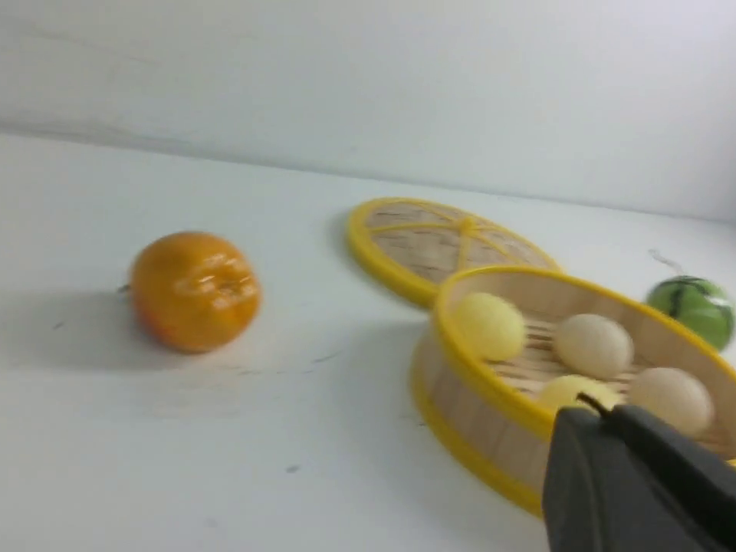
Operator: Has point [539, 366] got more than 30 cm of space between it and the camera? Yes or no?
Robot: Yes
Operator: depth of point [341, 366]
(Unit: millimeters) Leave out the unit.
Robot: 481
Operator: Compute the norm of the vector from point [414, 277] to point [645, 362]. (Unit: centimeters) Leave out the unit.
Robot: 19.1
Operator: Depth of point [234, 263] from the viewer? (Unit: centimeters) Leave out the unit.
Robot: 43.9
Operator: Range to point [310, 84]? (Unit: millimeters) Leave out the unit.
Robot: 759
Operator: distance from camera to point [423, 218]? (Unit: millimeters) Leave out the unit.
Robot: 695
